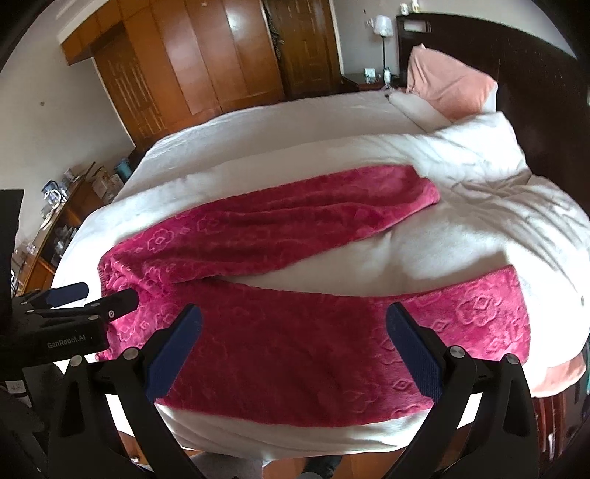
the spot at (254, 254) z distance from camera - 442 mm.
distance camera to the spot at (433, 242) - 352 mm.
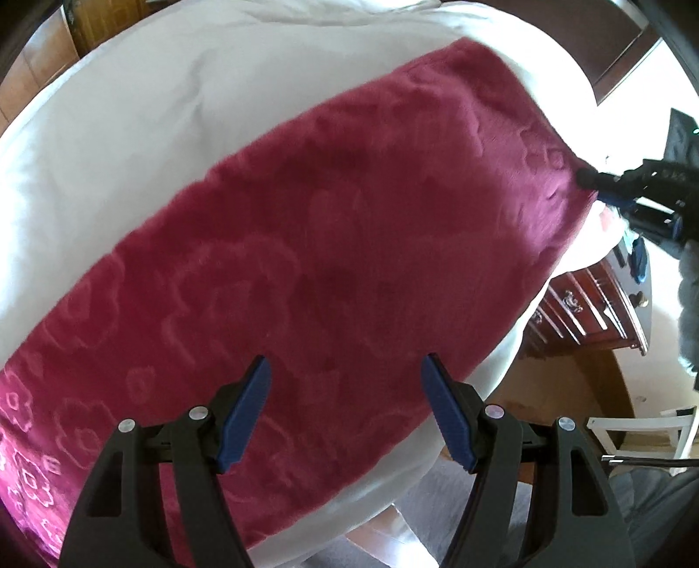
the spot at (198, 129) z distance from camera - 163 mm.
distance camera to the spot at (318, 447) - 136 mm.
